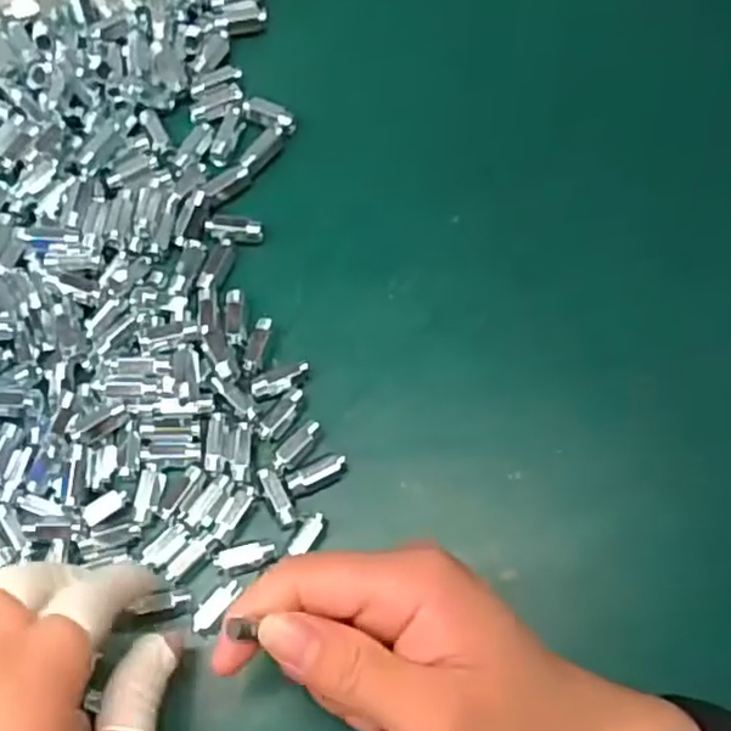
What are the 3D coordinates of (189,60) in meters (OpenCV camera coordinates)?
(-0.094, -0.156, 0.427)

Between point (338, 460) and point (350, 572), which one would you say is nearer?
point (350, 572)

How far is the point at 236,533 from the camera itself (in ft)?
1.100

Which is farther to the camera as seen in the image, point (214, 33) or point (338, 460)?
point (214, 33)

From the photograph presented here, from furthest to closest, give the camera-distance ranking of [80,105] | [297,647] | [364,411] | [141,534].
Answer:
[80,105] → [364,411] → [141,534] → [297,647]

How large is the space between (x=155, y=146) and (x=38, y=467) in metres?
0.176

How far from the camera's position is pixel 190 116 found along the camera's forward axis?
0.416 meters

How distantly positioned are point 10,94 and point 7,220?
7.3 centimetres

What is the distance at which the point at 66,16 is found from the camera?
0.417 metres

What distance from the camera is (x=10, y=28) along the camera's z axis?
419mm

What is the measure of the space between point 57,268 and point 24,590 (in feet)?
0.556

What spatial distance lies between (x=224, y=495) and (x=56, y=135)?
0.208 m

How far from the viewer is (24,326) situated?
1.185 feet

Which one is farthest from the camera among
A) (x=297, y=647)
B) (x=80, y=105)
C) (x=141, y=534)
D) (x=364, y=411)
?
(x=80, y=105)

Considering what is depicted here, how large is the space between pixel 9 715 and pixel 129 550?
11.7 centimetres

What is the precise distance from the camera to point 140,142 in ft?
1.334

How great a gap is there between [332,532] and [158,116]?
23.2 cm

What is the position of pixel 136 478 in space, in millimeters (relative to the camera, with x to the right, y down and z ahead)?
(-103, 51, 336)

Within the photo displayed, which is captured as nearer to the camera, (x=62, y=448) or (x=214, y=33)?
(x=62, y=448)

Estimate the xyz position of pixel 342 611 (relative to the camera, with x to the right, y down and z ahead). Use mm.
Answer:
(-7, 82, 252)

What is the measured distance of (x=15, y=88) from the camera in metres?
0.412

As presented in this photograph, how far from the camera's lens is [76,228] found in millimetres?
373

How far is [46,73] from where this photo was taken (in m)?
0.408
